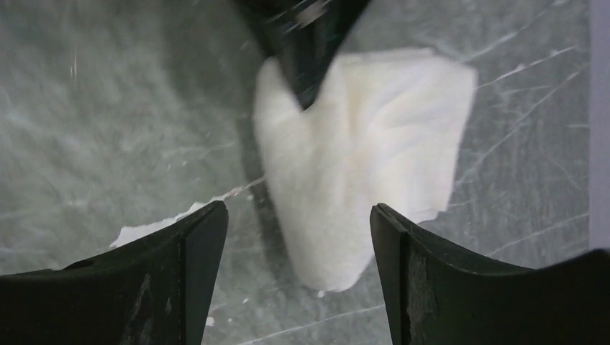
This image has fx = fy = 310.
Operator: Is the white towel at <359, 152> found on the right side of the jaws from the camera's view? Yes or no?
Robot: yes
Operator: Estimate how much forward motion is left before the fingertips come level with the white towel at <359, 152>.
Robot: around 8.4cm
